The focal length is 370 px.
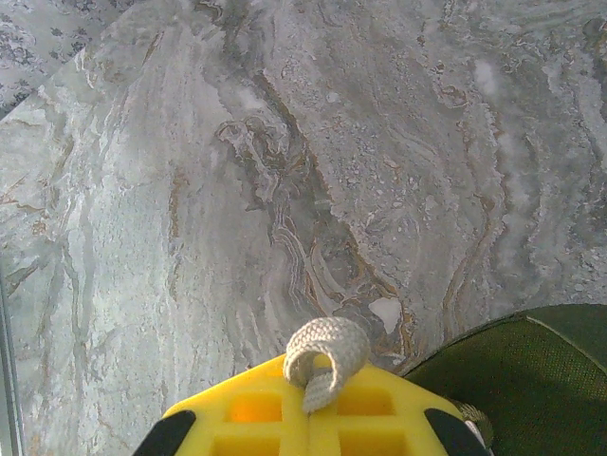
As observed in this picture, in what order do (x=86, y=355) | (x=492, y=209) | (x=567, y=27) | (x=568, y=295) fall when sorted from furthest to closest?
(x=86, y=355) → (x=567, y=27) → (x=492, y=209) → (x=568, y=295)

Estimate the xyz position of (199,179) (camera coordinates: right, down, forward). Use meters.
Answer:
(-0.093, -0.044, 0.327)

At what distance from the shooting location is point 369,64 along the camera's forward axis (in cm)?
30.5

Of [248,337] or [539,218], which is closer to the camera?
[539,218]

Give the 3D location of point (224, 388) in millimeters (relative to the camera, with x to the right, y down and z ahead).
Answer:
(-16, 31, 72)

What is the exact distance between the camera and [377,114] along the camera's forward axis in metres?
0.283

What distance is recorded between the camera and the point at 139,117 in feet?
1.293

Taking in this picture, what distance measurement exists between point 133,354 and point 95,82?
1.150ft

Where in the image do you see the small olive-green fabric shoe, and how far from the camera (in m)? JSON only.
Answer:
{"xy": [522, 380], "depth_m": 0.161}

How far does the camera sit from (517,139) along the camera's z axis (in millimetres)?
236

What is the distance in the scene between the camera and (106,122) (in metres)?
0.413

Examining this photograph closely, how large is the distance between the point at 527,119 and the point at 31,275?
1.475 ft

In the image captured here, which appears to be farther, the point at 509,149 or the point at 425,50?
the point at 425,50

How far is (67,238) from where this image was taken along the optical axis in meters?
0.364

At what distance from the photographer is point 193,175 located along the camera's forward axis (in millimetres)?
332

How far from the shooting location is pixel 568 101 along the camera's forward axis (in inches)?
9.18

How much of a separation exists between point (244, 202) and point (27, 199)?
0.955 feet

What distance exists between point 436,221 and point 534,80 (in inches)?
4.68
